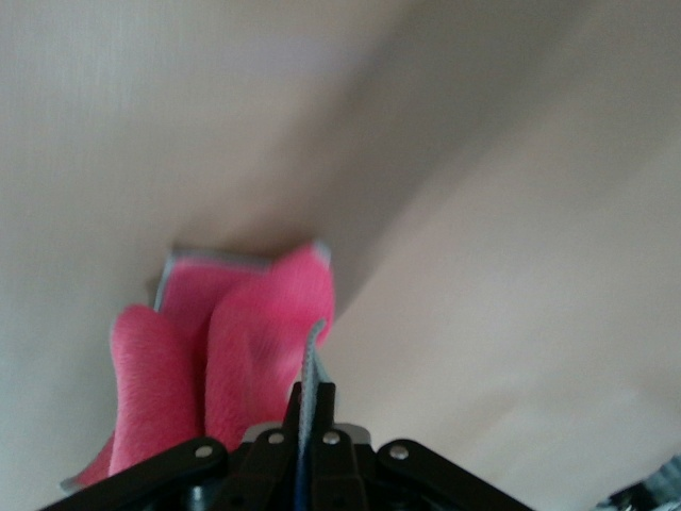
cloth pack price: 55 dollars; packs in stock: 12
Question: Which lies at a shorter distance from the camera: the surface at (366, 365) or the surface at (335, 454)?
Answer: surface at (335, 454)

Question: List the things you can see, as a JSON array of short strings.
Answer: ["pink cloth with grey edging", "black gripper", "pale surface", "grey and dark item at the lower right edge"]

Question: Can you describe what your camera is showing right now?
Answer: A bunched-up pink cloth with grey edging is at my black gripper, over a plain pale surface with a soft shadow across it.

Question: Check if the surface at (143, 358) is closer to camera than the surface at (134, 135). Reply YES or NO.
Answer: YES.

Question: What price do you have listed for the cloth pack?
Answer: The cloth pack is listed at 55 dollars.

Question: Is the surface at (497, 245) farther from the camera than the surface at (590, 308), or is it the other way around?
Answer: surface at (590, 308)

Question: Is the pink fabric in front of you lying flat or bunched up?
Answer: Bunched up in folds

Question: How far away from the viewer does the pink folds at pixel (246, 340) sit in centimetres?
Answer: 18.9

